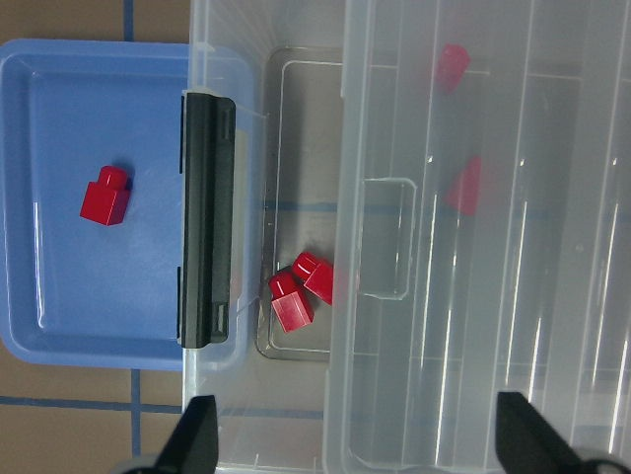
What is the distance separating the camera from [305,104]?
467mm

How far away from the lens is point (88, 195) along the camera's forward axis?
455 millimetres

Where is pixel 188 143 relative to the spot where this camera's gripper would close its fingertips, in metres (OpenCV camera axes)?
(-0.099, -0.121, 0.146)

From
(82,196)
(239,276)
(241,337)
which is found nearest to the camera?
(239,276)

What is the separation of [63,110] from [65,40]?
7.0cm

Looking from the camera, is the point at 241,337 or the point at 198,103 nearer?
the point at 198,103

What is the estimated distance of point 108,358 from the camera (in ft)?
1.582

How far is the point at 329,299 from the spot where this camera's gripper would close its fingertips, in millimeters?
294

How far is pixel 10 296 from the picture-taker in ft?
1.557

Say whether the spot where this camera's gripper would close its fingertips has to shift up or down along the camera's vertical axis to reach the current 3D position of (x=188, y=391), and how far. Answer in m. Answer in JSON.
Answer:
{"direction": "down", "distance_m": 0.053}

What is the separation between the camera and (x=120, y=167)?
482 mm

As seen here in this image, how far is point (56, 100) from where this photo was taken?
47.3 cm

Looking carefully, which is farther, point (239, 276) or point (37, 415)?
point (37, 415)

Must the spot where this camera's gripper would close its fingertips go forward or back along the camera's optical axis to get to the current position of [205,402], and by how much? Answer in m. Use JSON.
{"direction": "back", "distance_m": 0.022}

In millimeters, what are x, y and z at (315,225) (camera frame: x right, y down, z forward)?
(-3, -14, 483)

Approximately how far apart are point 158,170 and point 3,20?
8.52 inches

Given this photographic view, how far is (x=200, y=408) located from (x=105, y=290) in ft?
1.363

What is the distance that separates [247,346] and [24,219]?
0.272 m

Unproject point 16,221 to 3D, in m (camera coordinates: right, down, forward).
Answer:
(-0.313, -0.018, 0.473)

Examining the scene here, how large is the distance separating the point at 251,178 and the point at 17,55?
0.843 ft

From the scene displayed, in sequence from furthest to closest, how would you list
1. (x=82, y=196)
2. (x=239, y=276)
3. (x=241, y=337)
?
(x=82, y=196), (x=241, y=337), (x=239, y=276)

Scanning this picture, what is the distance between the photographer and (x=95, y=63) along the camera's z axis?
17.79 inches

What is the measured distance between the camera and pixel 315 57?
0.460 m

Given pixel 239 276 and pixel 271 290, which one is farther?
pixel 271 290

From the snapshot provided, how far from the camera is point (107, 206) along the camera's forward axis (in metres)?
0.456

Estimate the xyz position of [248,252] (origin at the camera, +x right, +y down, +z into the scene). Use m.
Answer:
(-0.069, 0.013, 0.455)

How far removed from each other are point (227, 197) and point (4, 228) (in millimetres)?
291
